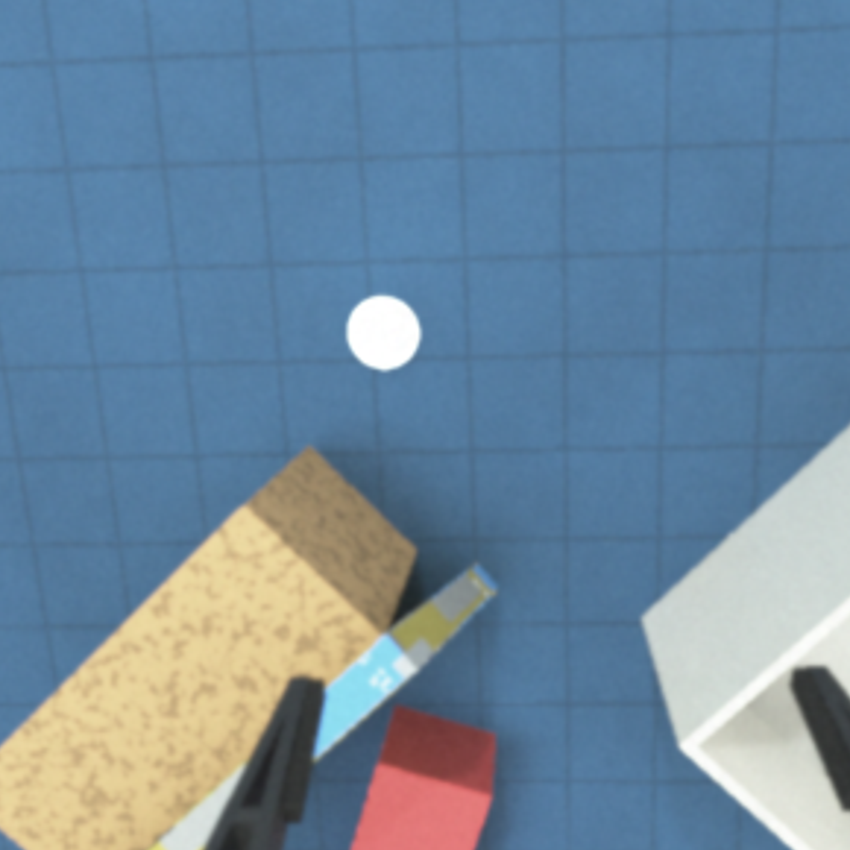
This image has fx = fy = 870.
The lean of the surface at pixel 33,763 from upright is 90 degrees.
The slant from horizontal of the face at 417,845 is 0 degrees.
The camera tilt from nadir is 14 degrees.
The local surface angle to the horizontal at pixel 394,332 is 0 degrees.
